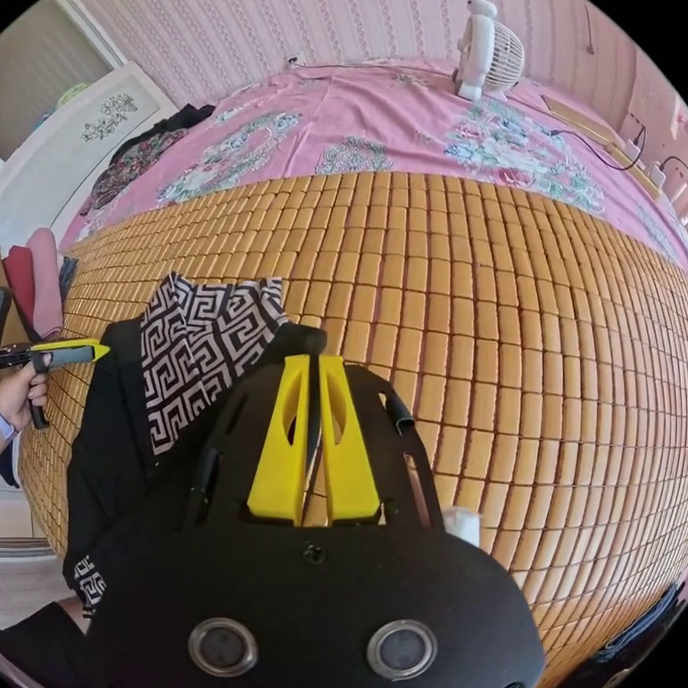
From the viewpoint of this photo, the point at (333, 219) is 0.288m away.
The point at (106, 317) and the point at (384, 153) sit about 0.548m from each other.
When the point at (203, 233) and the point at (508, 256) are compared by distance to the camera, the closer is the point at (508, 256).
